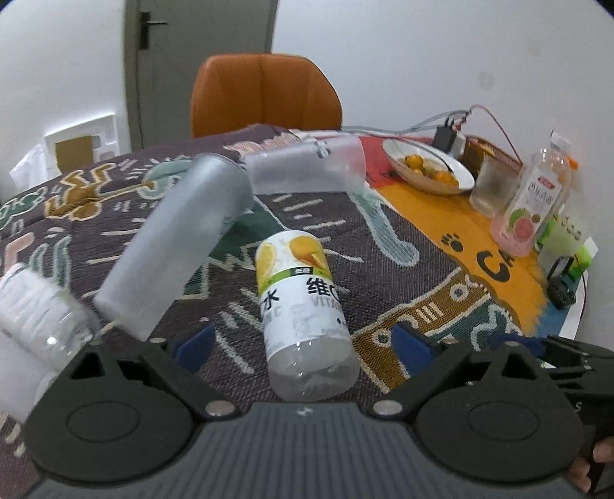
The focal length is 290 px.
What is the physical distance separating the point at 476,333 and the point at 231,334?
0.241 meters

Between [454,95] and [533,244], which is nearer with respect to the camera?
[533,244]

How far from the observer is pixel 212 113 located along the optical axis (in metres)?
0.625

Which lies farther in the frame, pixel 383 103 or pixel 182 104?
pixel 182 104

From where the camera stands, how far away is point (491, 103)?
1.926 ft

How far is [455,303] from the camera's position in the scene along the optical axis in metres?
0.273

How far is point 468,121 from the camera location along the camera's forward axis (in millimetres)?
670

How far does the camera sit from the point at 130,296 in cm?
18.0

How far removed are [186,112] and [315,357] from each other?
1.686 meters

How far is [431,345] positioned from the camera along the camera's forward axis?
0.104 m

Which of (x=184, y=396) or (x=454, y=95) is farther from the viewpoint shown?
(x=454, y=95)

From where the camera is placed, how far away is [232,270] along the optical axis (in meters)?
0.271

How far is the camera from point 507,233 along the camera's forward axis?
378 millimetres

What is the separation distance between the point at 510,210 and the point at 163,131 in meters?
1.683

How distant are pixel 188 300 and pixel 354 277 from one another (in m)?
0.160

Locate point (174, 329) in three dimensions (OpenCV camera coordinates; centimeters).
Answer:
(-10.8, 6.1, 21.6)

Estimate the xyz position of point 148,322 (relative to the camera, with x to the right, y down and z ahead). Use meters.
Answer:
(-0.122, 0.051, 0.195)

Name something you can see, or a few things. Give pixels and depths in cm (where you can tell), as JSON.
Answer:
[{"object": "clear water bottle", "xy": [35, 307]}, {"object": "glass", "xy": [493, 188]}, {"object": "guava drink bottle", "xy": [533, 203], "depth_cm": 32.6}, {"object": "taller frosted cup", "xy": [177, 238], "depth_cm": 22.2}, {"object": "frosted plastic cup", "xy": [307, 167], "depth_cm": 34.6}, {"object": "orange chair", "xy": [265, 92], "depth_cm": 72.6}]
